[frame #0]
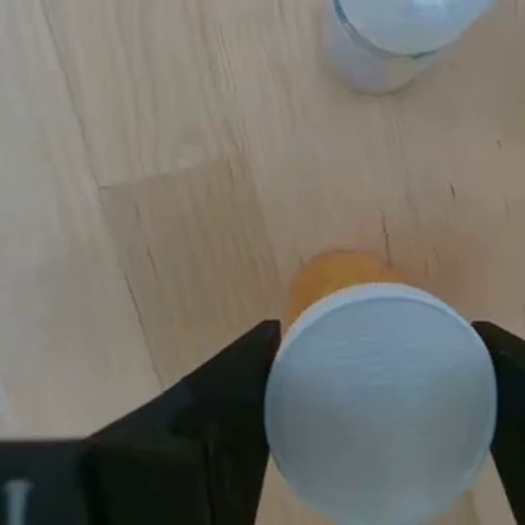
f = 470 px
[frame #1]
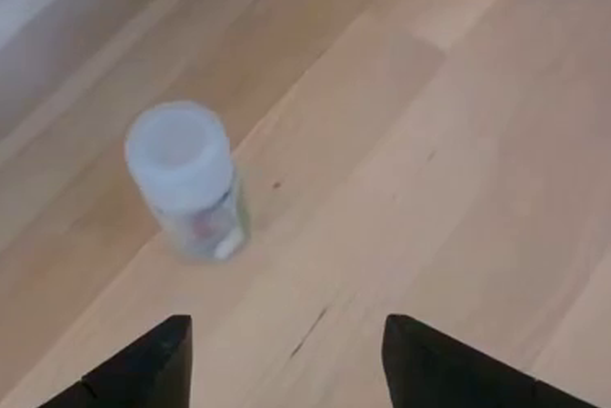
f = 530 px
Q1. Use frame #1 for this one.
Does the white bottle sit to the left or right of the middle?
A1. Left

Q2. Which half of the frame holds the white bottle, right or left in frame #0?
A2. Right

